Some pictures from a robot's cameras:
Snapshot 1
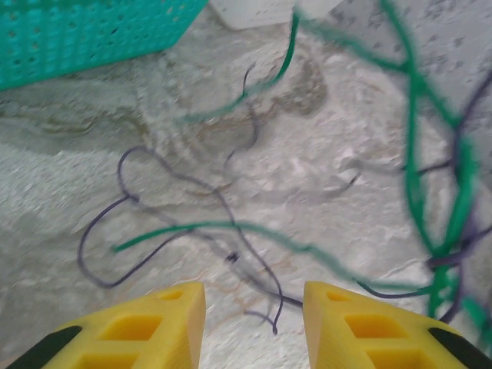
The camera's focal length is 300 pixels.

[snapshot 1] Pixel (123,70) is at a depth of 10 inches.
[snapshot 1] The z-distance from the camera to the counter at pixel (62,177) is 8 inches.
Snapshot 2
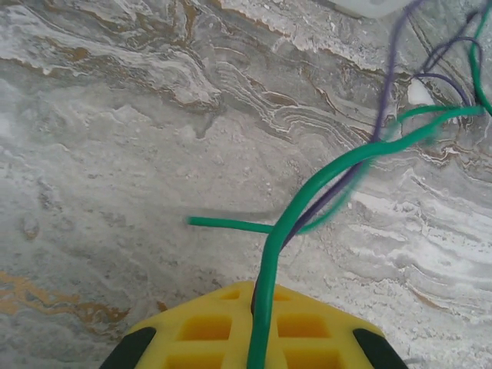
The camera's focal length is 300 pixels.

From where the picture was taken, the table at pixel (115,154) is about 4 inches away.
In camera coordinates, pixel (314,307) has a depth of 3 inches.
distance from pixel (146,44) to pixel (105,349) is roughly 4 inches
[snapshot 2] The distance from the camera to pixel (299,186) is 5 inches.
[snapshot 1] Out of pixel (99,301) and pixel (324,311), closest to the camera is pixel (324,311).
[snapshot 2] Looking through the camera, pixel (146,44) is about 5 inches away.
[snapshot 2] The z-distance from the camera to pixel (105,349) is 4 inches.
